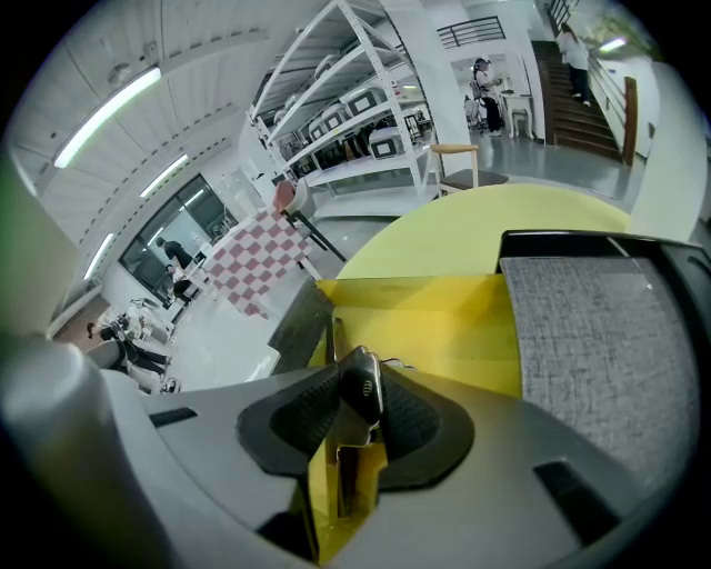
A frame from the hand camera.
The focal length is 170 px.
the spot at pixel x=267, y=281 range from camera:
1.165 meters
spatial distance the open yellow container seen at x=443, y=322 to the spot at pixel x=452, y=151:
1.065 meters
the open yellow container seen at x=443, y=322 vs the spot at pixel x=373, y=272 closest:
the open yellow container seen at x=443, y=322
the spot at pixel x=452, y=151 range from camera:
0.717 meters
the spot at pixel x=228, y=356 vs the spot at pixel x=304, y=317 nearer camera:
the spot at pixel x=304, y=317
